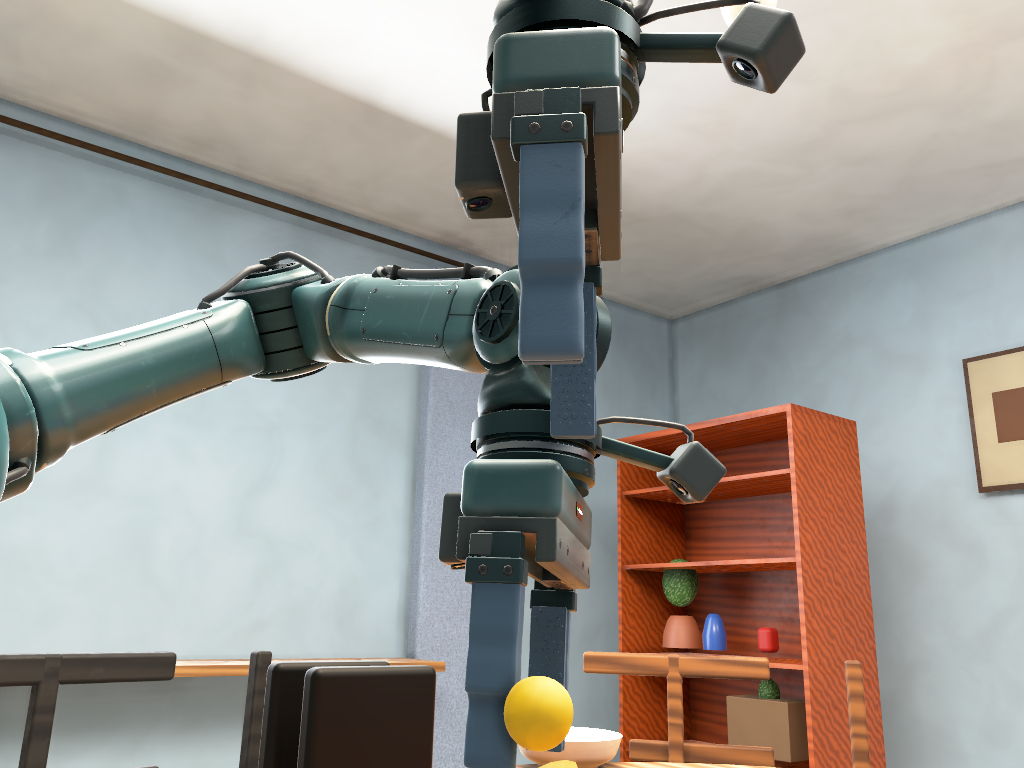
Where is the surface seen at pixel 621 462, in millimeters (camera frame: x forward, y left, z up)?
(4144, -538, -386)

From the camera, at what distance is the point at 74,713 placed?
3160 mm

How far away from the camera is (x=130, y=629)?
3.33 meters

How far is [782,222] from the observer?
4.32 meters

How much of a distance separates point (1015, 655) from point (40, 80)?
473.7cm

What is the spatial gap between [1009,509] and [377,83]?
333.9cm

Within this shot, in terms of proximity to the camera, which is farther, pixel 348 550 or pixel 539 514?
pixel 348 550

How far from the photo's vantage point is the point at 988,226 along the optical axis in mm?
4156

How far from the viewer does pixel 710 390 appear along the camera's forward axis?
17.631 feet

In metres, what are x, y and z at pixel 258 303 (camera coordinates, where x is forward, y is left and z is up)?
(0.645, 0.194, 0.062)

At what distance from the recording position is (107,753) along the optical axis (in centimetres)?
320.0

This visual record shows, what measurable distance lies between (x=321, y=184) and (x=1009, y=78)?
115.20 inches

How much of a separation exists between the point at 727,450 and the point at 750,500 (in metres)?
0.29

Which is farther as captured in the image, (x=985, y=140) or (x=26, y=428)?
(x=985, y=140)

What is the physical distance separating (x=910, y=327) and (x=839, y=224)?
656mm

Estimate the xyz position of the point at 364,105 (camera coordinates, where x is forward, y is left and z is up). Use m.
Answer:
(3.417, 0.598, 1.129)

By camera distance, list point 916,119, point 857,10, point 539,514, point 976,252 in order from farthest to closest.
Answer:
point 976,252 > point 916,119 > point 857,10 > point 539,514

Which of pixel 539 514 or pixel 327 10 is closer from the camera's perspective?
pixel 539 514

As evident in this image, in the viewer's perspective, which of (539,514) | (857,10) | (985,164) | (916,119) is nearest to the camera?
(539,514)

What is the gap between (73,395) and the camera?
0.52 m

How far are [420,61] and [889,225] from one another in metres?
2.60

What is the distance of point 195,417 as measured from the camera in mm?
3654

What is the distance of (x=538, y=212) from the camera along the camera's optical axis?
0.913 ft
